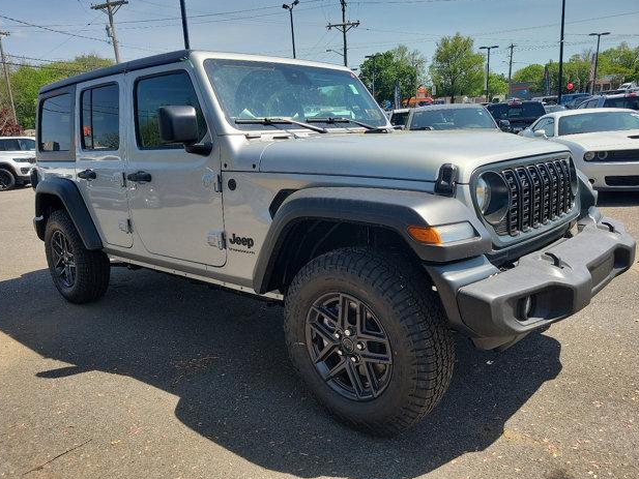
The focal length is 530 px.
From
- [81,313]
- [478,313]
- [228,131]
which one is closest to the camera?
[478,313]

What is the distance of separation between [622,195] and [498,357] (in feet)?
23.3

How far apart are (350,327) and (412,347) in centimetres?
41

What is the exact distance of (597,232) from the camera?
306 cm

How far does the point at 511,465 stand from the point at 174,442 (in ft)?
5.41

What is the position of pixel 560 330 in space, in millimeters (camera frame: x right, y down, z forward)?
(1742, 658, 3860)

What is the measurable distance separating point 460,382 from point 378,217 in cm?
140

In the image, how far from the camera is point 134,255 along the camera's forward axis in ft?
13.4

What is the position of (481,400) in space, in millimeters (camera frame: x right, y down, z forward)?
(906, 906, 2994)

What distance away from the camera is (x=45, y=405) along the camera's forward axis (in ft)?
10.4

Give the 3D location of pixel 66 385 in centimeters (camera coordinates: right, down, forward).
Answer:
(-162, 94, 342)

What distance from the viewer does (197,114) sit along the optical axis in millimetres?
3257

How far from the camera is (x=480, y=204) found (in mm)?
2500

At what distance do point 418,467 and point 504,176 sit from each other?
1.44 metres

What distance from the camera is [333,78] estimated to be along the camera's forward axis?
4.07 meters

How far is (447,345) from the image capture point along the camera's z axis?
245 centimetres

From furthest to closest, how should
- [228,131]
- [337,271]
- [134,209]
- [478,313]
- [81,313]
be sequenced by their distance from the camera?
[81,313], [134,209], [228,131], [337,271], [478,313]

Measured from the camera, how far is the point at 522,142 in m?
3.01

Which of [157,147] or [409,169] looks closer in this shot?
[409,169]

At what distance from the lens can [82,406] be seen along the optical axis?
314 centimetres

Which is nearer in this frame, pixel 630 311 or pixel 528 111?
pixel 630 311

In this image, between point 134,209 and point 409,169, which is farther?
point 134,209

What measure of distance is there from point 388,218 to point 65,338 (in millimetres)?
3089
